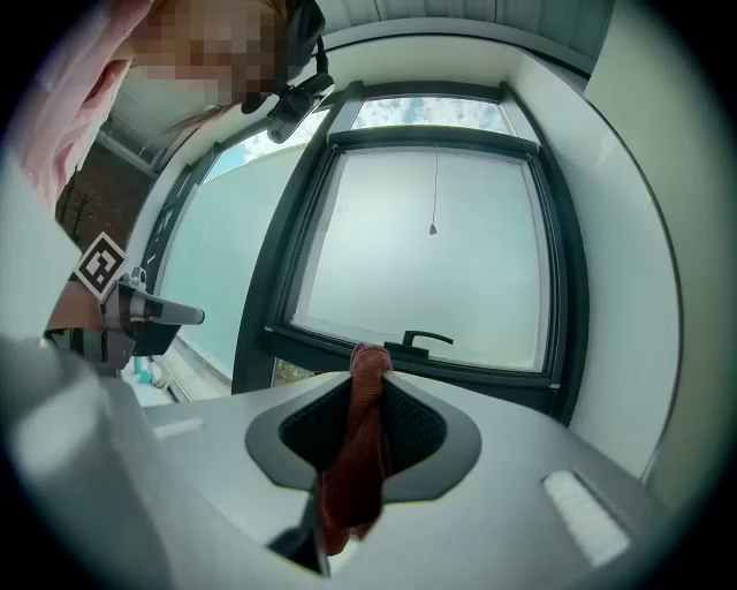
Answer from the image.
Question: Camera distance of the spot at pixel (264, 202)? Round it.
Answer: It's roughly 0.77m from the lens.

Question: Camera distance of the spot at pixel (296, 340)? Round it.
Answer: It's roughly 0.48m from the lens.

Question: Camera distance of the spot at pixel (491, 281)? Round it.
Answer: It's roughly 0.44m from the lens.

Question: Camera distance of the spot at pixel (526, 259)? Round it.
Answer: It's roughly 0.43m from the lens.

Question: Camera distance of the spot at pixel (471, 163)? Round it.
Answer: It's roughly 0.53m from the lens.

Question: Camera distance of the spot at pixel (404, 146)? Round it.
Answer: It's roughly 0.55m from the lens.

